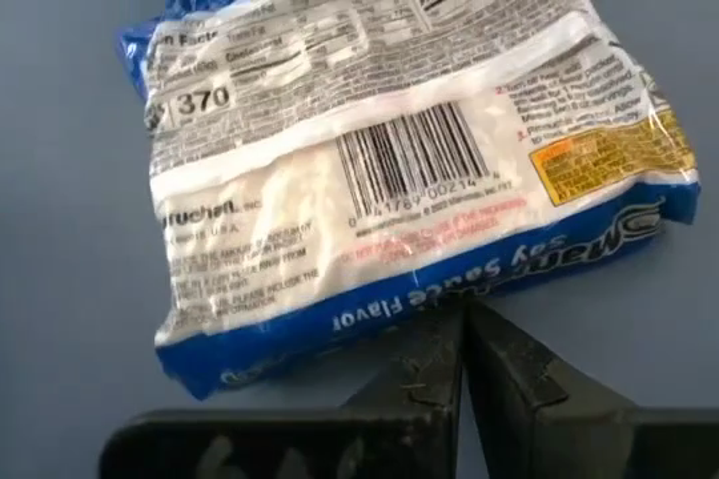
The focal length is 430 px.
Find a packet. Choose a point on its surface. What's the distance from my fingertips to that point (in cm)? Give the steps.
Where the fingertips would meet: pixel (464, 319), depth ≈ 11.0 cm
Packet: pixel (408, 198), depth ≈ 8.8 cm
Forward = object depth − fingertip depth = 8.8 − 11.0 = -2.2 cm
Right of the fingertips ≈ -1.3 cm
Down from the fingertips ≈ -2.8 cm
Total distance = √(forward² + right² + down²) = √((-2.2)² + (-1.3)² + (-2.8)²) = 3.8 cm
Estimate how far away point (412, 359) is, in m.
0.073
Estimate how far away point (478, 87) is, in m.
0.095
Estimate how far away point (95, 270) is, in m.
0.122
